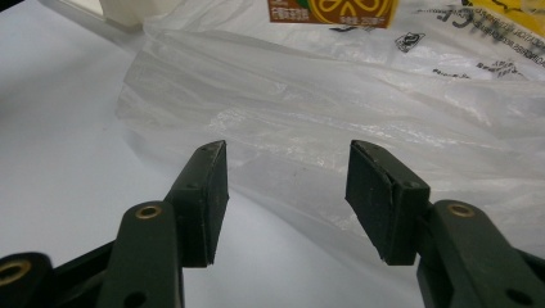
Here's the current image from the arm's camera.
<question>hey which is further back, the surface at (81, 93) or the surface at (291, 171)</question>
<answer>the surface at (81, 93)</answer>
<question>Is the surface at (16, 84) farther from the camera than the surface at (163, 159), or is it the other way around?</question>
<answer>the surface at (16, 84)</answer>
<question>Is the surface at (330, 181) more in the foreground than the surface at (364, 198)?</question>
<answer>no</answer>
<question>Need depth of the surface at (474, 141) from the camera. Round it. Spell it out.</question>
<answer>fifteen centimetres</answer>
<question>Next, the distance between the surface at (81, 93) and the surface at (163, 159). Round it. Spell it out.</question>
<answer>fourteen centimetres</answer>
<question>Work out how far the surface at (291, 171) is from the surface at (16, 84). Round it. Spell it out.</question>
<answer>thirty-two centimetres</answer>
